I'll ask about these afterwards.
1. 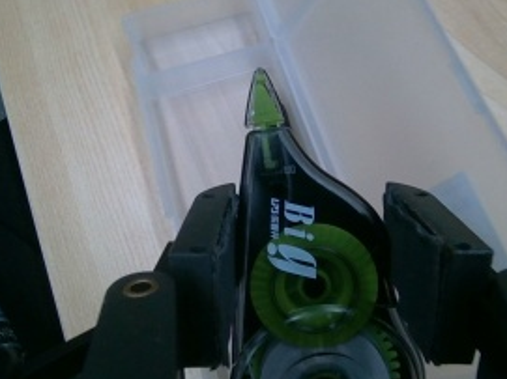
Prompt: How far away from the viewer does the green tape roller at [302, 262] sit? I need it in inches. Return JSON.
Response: {"result_in": 3.4}

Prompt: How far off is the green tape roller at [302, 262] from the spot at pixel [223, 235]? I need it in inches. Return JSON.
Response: {"result_in": 0.7}

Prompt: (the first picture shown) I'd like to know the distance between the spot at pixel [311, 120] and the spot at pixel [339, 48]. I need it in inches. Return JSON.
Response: {"result_in": 1.9}

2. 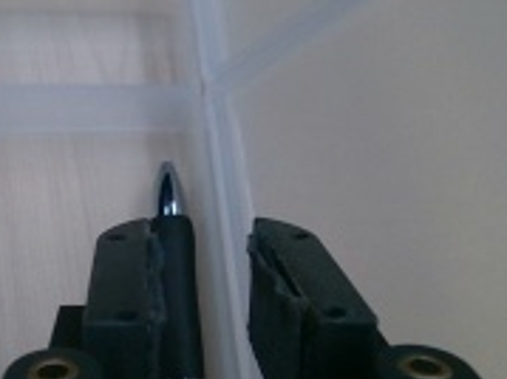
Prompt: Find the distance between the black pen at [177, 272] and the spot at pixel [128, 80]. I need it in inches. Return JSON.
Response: {"result_in": 2.6}

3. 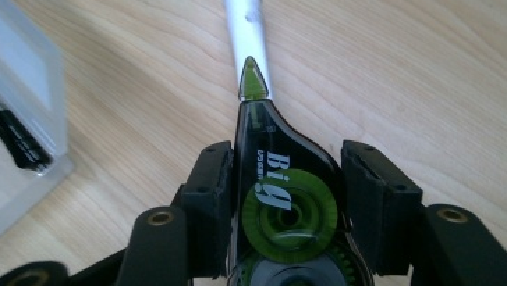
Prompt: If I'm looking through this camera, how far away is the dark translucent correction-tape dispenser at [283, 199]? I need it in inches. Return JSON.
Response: {"result_in": 3.4}

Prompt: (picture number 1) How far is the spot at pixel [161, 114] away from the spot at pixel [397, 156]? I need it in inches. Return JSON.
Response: {"result_in": 4.8}

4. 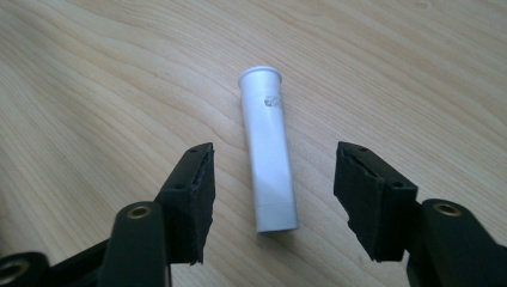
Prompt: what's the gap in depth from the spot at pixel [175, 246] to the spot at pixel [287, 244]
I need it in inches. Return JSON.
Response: {"result_in": 2.5}

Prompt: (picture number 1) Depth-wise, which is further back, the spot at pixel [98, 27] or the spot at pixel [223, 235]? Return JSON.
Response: {"result": "spot at pixel [98, 27]"}

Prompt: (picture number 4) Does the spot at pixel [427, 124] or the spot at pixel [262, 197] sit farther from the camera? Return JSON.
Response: {"result": "spot at pixel [427, 124]"}

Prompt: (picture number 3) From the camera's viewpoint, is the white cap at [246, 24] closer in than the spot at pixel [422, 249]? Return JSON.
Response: {"result": false}

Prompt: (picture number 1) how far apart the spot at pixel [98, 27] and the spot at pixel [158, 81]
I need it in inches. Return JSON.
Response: {"result_in": 2.3}

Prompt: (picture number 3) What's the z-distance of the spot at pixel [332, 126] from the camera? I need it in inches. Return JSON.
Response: {"result_in": 7.4}

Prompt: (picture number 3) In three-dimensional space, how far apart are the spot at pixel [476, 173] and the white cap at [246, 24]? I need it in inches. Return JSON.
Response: {"result_in": 6.5}

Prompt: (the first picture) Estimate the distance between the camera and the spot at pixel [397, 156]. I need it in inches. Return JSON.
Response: {"result_in": 7.8}

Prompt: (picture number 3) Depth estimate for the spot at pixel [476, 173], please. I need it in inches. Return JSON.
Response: {"result_in": 7.0}

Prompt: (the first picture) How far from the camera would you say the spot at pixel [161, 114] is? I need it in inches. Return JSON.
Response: {"result_in": 8.5}

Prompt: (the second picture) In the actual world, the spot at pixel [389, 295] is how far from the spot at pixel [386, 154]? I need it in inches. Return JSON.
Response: {"result_in": 1.7}

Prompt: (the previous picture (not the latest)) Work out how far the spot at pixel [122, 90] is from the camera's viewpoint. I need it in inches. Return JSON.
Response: {"result_in": 7.9}

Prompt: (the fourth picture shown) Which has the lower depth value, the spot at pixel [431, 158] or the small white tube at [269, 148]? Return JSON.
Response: {"result": "small white tube at [269, 148]"}

